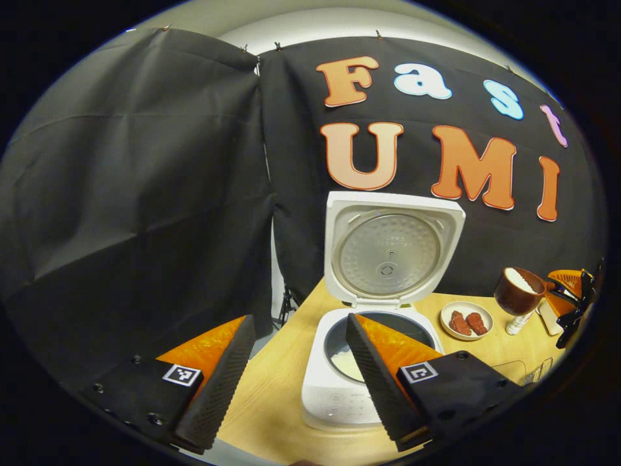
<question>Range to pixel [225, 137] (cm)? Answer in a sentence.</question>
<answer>The camera depth at pixel [225, 137] is 68.7 centimetres.</answer>
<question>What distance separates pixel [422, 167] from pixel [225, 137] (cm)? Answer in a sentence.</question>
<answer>The distance separating pixel [422, 167] and pixel [225, 137] is roughly 76.7 centimetres.</answer>
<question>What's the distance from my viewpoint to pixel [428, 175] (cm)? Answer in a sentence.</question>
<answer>The range from the camera to pixel [428, 175] is 65.9 centimetres.</answer>
